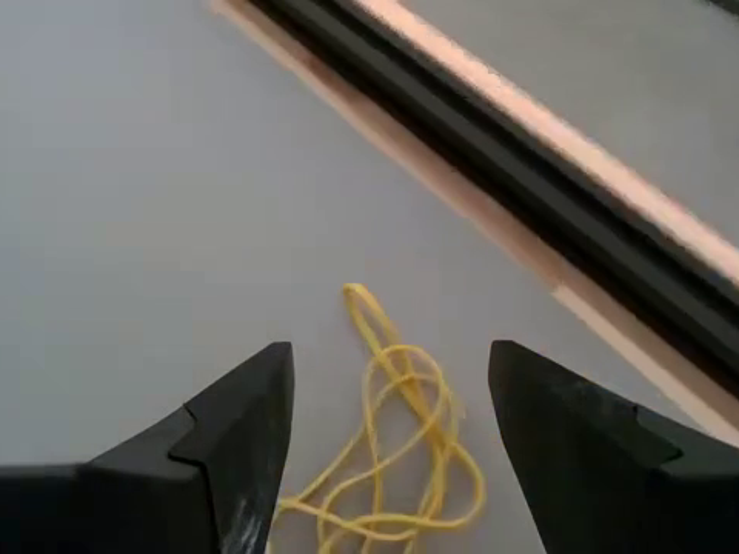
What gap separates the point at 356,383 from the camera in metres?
0.16

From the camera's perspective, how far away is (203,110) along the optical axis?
20.3cm

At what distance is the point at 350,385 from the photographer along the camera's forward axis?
16.1 cm

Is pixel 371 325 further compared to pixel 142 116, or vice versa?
pixel 142 116

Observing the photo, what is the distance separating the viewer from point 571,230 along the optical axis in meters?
0.17

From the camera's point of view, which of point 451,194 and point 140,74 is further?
point 140,74

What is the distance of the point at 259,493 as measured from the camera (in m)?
0.08

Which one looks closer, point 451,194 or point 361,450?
point 361,450

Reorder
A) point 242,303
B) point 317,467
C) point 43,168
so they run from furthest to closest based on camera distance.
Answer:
point 43,168
point 242,303
point 317,467

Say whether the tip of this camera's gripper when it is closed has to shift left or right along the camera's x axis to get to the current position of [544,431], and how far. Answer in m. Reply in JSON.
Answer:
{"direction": "right", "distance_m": 0.023}

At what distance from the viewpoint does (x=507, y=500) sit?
0.484 ft

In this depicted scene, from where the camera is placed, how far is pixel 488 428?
0.509 ft

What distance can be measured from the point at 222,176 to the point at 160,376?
0.257 ft

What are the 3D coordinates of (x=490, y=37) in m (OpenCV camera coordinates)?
(0.285, -0.567, 1.203)

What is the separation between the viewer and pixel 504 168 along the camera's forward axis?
0.18 m

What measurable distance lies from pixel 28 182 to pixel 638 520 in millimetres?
227

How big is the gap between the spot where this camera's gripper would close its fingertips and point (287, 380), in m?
0.03

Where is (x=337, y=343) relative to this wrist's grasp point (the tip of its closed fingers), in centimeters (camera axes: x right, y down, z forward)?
(-1.6, 0.3, 5.7)

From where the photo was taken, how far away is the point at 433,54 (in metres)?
0.20

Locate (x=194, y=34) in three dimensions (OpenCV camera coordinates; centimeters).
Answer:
(-7.8, -10.7, 21.8)

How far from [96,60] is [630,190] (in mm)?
226

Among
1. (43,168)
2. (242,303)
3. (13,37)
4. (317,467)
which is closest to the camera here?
(317,467)

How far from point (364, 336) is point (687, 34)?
60.72 inches

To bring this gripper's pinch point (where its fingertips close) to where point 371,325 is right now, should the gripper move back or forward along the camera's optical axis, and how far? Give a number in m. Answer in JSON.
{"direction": "forward", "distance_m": 0.058}

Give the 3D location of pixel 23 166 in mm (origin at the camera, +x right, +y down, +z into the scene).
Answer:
(-142, -45, 198)

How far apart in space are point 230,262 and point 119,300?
42mm

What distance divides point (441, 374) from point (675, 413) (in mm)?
71
